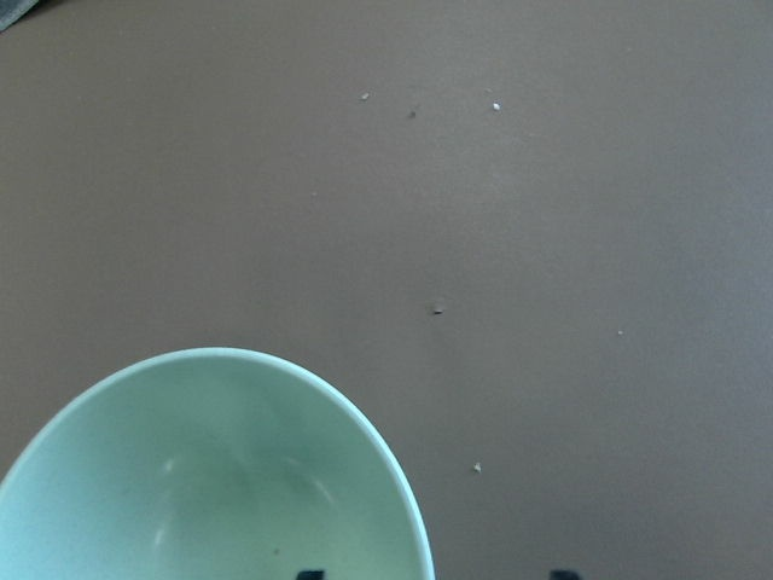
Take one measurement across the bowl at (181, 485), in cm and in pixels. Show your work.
Real span ≈ 12.6 cm
Edges: (15, 464), (399, 464)
Apparent span = 399 − 15 = 384 px
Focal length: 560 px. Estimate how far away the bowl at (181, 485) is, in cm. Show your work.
Depth = focal length × real span ÷ apparent span = 560 × 12.6 ÷ 384 = 18.4 cm
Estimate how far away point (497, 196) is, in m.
0.230
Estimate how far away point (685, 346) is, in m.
0.196
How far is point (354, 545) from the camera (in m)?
0.191
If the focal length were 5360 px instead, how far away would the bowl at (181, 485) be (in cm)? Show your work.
Depth = focal length × real span ÷ apparent span = 5360 × 12.6 ÷ 384 = 175.9 cm
